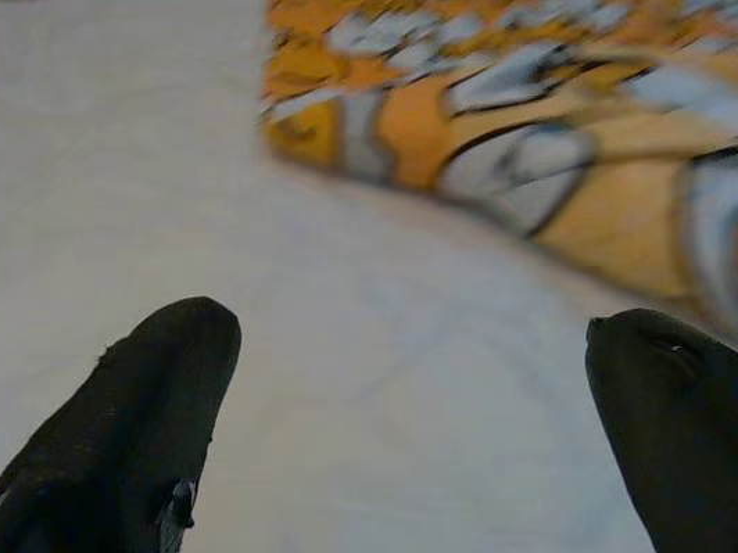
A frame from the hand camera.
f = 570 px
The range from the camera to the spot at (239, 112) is 55.3cm.
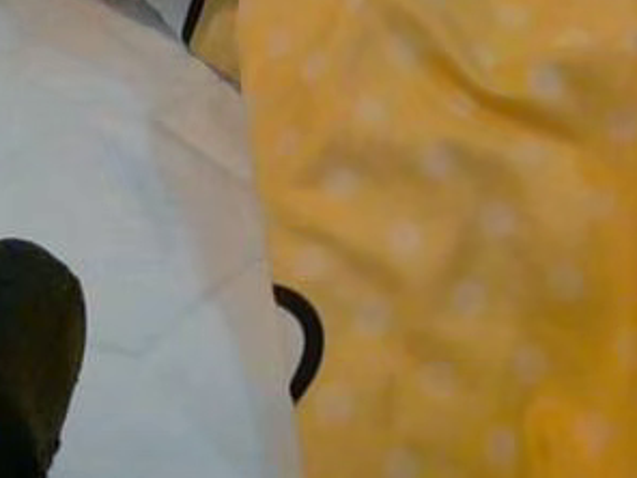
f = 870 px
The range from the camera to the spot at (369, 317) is 25.3cm.
